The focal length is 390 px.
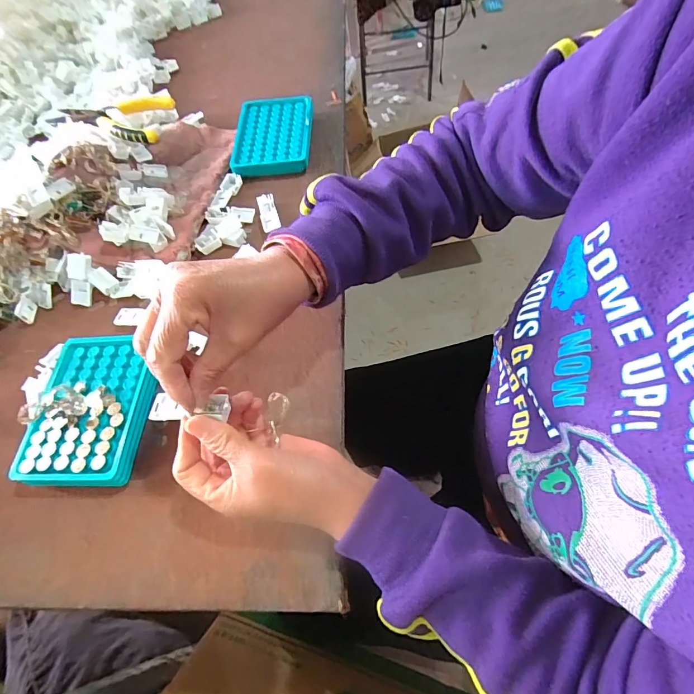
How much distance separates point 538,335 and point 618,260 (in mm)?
77

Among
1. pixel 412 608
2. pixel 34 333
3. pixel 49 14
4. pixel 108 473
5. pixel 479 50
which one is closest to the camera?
pixel 412 608

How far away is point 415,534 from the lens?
10.05 inches

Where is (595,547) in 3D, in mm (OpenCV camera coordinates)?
(130, 105, 207)

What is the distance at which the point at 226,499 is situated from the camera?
0.864 feet

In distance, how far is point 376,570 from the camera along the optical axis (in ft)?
0.83

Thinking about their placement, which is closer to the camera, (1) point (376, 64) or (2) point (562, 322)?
(2) point (562, 322)

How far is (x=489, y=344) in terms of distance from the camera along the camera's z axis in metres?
0.60

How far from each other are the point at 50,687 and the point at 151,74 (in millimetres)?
979

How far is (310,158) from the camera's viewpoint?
0.51 metres

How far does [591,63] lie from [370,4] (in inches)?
68.71

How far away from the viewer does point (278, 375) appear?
1.165 feet

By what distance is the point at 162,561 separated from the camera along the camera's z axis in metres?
0.30

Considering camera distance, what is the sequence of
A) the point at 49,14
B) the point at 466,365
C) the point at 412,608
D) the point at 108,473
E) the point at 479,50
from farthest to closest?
the point at 479,50 > the point at 49,14 > the point at 466,365 > the point at 108,473 > the point at 412,608

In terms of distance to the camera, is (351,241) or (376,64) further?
(376,64)

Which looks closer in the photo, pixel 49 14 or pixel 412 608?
pixel 412 608

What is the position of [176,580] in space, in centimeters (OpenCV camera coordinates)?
(-12.4, 17.1, 28.8)

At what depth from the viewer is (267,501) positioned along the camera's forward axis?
0.25 meters

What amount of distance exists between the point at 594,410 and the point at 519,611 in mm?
127

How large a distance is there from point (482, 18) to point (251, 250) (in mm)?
2371

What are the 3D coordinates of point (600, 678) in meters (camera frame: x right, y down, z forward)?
(0.137, 0.178, 0.212)

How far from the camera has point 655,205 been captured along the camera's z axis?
18.8cm

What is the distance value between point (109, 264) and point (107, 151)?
170 mm
